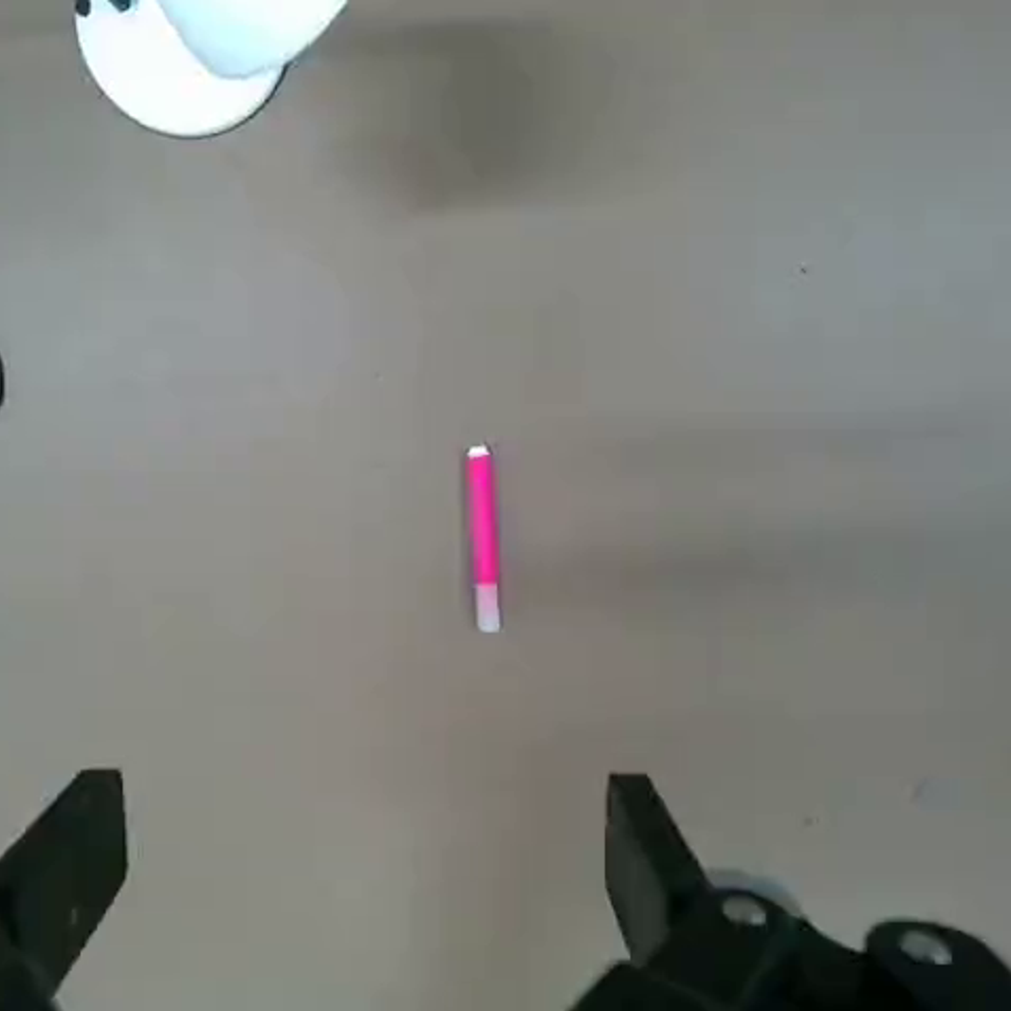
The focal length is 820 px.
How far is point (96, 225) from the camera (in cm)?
56.2
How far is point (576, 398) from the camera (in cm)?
57.5
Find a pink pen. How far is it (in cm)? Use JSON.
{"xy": [481, 536], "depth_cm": 58.4}
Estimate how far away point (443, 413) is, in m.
0.578
